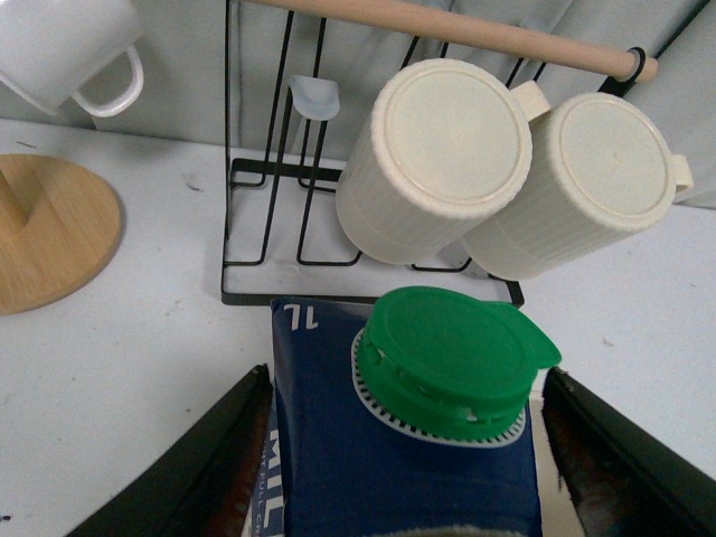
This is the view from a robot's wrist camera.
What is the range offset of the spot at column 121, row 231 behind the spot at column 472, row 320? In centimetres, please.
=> Approx. 21.8cm.
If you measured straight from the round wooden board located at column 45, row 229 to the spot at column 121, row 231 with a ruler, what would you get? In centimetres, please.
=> Approx. 4.3cm.
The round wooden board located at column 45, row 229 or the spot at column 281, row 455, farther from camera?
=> The round wooden board located at column 45, row 229.
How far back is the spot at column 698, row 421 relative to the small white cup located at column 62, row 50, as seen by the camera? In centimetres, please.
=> Approx. 13.3cm.
